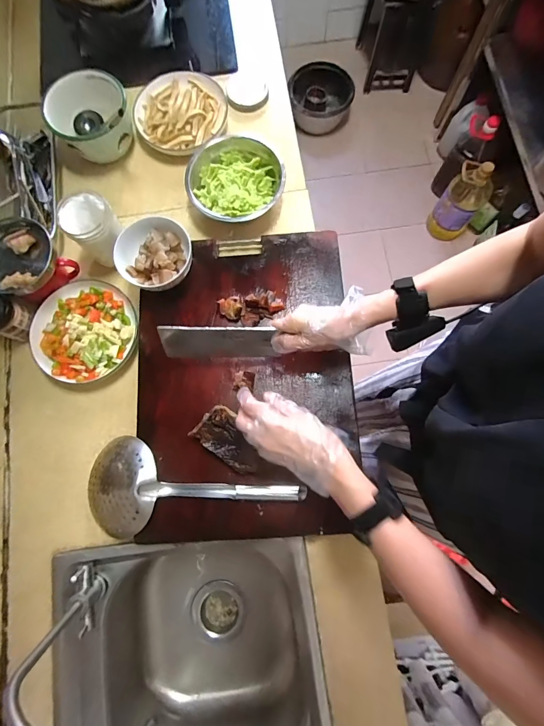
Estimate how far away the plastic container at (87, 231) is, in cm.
58.2
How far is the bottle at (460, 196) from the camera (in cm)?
131.6
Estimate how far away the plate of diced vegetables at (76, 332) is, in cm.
58.6
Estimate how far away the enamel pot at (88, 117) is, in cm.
63.2
